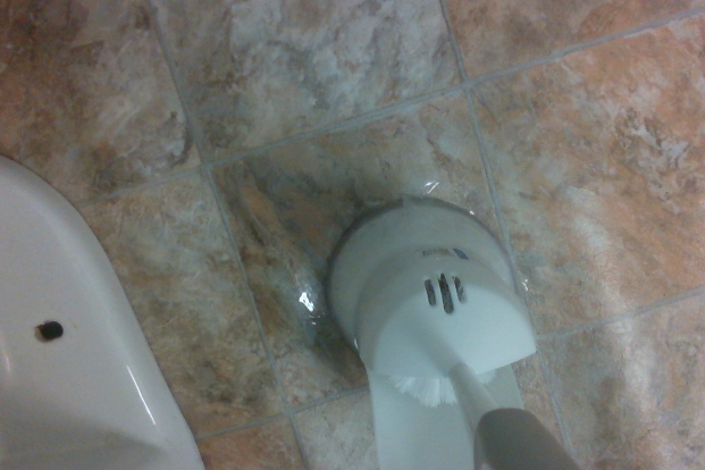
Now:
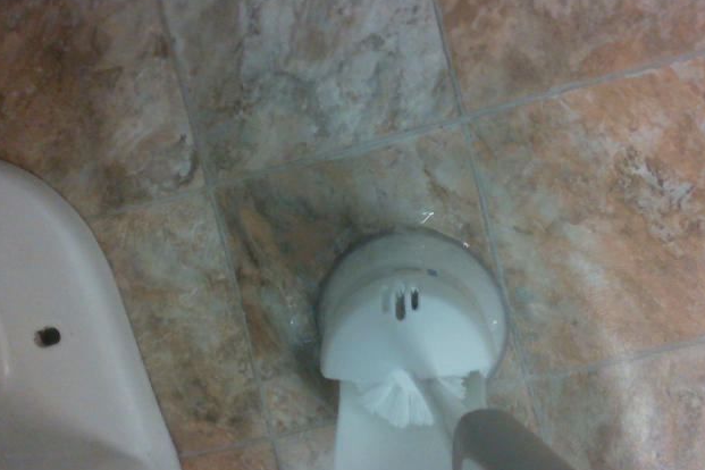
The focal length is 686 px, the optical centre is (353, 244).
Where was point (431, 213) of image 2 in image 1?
[437, 183]
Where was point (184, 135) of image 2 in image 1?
[175, 112]
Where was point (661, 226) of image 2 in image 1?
[659, 185]
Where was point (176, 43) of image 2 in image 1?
[158, 13]
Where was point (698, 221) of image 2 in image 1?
[694, 179]
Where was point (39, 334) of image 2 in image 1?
[39, 329]
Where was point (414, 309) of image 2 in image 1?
[461, 301]
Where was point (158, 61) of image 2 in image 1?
[140, 34]
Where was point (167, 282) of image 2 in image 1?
[168, 266]
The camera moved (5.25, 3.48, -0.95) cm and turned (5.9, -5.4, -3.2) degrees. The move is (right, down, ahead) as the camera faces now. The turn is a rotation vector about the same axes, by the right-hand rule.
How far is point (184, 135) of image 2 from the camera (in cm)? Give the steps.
In image 1: (175, 112)
Lens distortion: small
Corrected for the turn = (175, 112) rotated by (-5.9, 5.4, 3.2) degrees = (250, 178)
Parallax in x = 250 - 184 = 66 px
Pixels from centre = 250 - 353 = -103 px
Depth = (focal length * move right - pixels from centre * move ahead) / parallax = (686 * 5.25 - (-103) * (-0.95)) / 66 = (3601.5 - 97.85) / 66 = 3503.65 / 66 = 53.1 cm
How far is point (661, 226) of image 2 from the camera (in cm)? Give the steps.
In image 1: (659, 185)
Lens distortion: small
Corrected for the turn = (659, 185) rotated by (-5.9, 5.4, 3.2) degrees = (740, 274)
Parallax in x = 740 - 661 = 79 px
Pixels from centre = 740 - 353 = 387 px
Depth = (focal length * move right - pixels from centre * move ahead) / parallax = (686 * 5.25 - 387 * (-0.95)) / 79 = (3601.5 - (-367.65)) / 79 = 3969.15 / 79 = 50.2 cm
